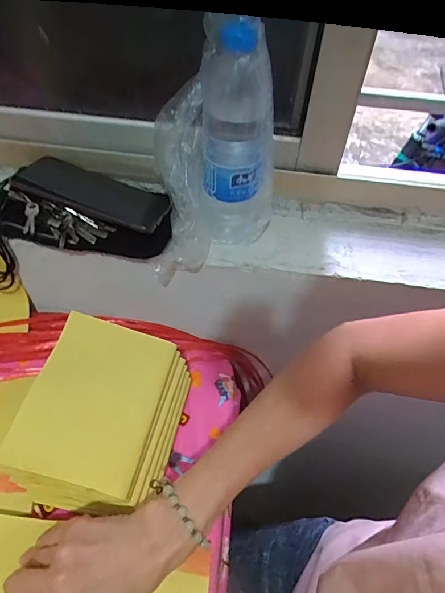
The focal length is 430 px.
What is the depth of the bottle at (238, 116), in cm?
45.2
